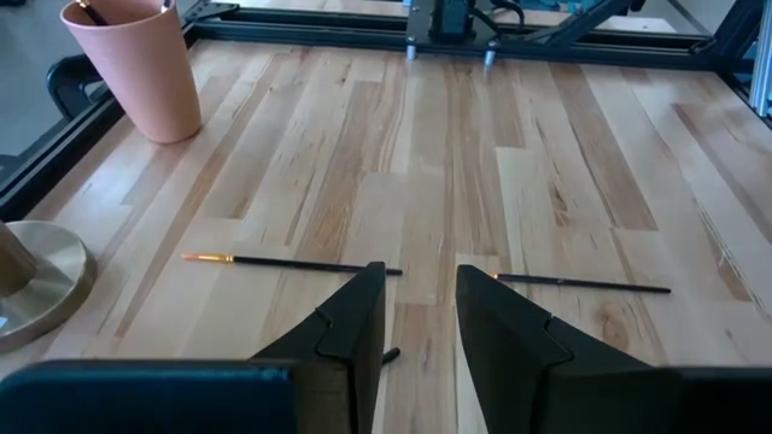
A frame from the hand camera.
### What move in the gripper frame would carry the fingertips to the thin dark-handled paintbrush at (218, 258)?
Left by 14.3 centimeters, down by 7.7 centimeters, forward by 17.9 centimeters.

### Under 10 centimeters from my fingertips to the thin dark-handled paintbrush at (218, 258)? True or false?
False.

